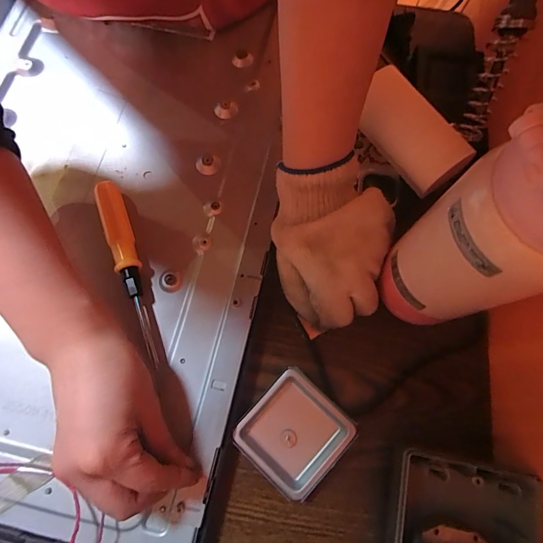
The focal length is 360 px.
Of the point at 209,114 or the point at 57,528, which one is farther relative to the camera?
the point at 209,114

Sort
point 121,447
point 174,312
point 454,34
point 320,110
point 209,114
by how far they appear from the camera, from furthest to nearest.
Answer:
point 454,34
point 209,114
point 174,312
point 320,110
point 121,447

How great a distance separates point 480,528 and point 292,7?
33.0 cm

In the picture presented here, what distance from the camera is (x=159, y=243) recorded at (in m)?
0.301

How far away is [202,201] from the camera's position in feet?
1.024

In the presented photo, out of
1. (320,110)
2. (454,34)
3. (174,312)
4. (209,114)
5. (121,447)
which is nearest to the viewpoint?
(121,447)

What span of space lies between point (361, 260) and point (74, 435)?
21.2cm

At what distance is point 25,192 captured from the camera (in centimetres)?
23.0

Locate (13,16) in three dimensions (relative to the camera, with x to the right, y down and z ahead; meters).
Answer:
(-0.260, -0.257, 0.361)

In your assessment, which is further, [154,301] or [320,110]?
[154,301]

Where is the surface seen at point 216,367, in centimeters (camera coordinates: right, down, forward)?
(-4.1, 7.2, 26.9)

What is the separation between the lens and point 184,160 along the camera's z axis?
325mm

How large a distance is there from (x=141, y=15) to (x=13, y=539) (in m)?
0.421

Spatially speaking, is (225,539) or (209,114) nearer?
(225,539)

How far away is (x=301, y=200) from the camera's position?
28.0 centimetres

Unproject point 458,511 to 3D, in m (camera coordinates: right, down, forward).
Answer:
(0.124, 0.159, 0.237)

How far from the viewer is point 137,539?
9.32 inches

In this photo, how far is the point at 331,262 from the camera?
26.5 centimetres

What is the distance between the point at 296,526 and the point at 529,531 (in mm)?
148

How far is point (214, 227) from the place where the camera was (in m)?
0.305

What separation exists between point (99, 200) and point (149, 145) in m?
0.074

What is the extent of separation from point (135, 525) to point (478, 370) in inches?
10.88

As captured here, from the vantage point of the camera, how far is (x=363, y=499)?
260mm
